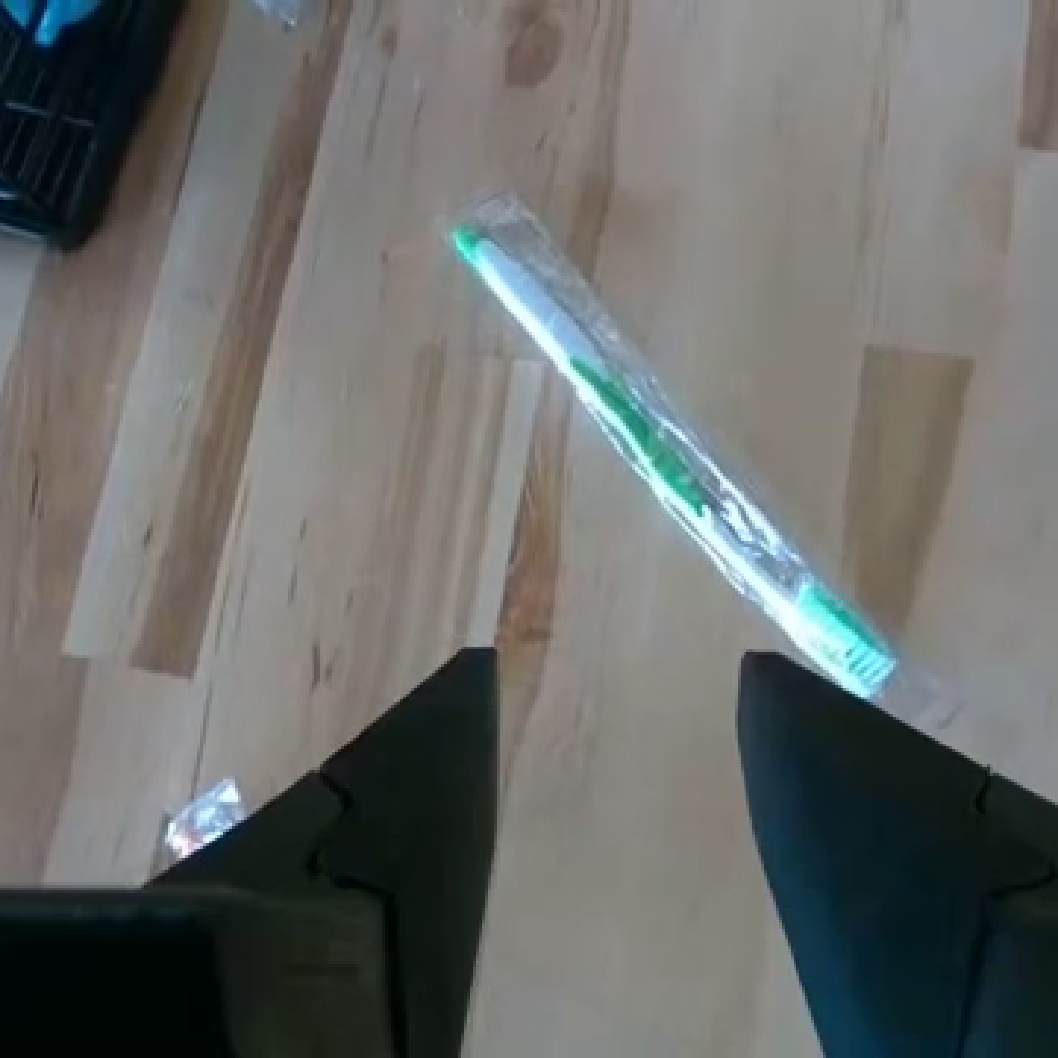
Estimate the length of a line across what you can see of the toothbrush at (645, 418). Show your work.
Physical size ≈ 18.9 cm
Endpoints: (473, 211), (877, 697)
Size in pixels = sqrt((877 - 473)^2 + (697 - 211)^2) = 632 px
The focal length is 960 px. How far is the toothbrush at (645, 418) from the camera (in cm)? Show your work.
Distance from the camera = focal length * physical size / size in pixels = 960 * 18.9 / 632 = 28.7 cm
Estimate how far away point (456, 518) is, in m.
0.285
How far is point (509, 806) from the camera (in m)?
0.267
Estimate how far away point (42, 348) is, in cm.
31.0
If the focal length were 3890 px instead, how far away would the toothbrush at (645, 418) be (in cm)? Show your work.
Distance from the camera = focal length * physical size / size in pixels = 3890 * 18.9 / 632 = 116.3 cm
